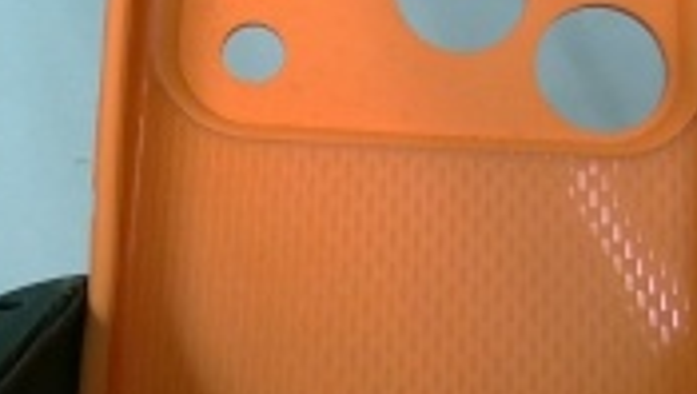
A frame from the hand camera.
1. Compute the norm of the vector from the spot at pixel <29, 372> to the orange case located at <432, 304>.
1.5 inches
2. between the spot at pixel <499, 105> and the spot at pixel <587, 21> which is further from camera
the spot at pixel <587, 21>
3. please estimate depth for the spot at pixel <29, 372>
2.8 inches
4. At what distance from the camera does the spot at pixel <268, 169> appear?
3.6 inches
